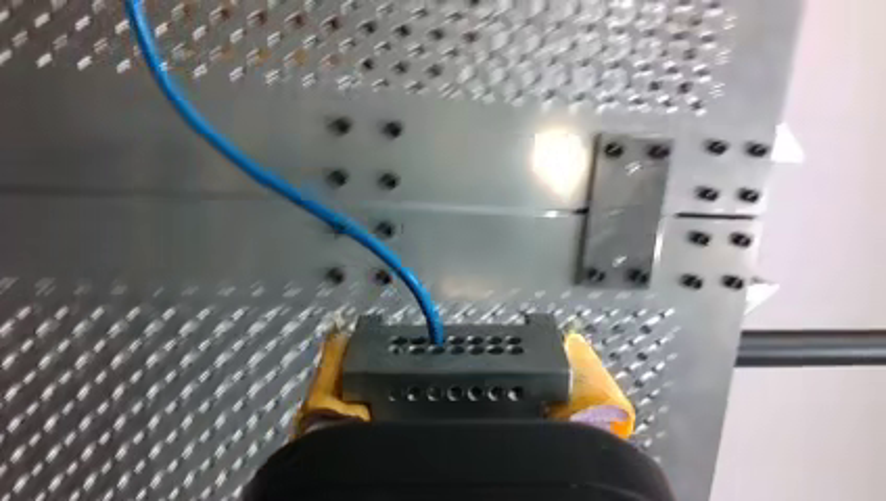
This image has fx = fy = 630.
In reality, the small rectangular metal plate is 0.05 metres wide.
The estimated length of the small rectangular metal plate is 0.10 metres.
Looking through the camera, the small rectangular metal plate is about 0.41 metres away.
